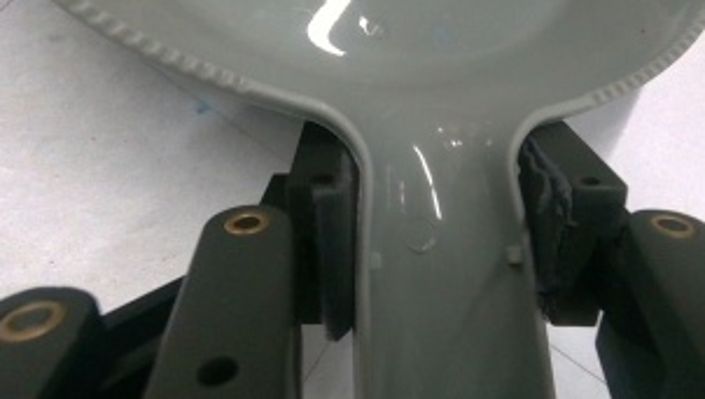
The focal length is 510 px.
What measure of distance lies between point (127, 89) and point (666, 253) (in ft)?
0.342

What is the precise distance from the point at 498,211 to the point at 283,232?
0.115 ft

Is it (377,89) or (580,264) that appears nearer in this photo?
(580,264)

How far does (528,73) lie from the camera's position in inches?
4.18

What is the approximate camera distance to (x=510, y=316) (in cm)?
7.6

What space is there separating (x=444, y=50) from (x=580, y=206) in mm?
55

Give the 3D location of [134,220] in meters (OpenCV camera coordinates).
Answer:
(-0.043, 0.004, 0.105)

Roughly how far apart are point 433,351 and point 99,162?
76 mm

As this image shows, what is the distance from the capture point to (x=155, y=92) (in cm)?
11.0

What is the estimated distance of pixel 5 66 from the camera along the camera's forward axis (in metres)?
0.107

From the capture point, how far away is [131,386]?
6.5 cm

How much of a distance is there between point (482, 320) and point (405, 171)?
2.7cm

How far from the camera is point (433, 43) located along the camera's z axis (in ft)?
0.370

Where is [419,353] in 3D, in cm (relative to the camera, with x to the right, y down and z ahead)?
(1.0, 2.3, 7.5)

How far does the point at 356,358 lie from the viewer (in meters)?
0.080

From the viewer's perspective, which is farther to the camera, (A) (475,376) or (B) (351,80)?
(B) (351,80)

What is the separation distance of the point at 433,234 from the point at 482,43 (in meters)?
0.057

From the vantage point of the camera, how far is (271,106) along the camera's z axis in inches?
3.39

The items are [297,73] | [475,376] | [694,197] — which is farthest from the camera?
[694,197]

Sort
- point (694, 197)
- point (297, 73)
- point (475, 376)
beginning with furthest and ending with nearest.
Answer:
point (694, 197), point (297, 73), point (475, 376)

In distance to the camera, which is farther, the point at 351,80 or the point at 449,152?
the point at 351,80

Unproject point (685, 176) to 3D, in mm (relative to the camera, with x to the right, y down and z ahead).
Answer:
(91, -6, 130)

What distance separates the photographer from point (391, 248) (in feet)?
0.265
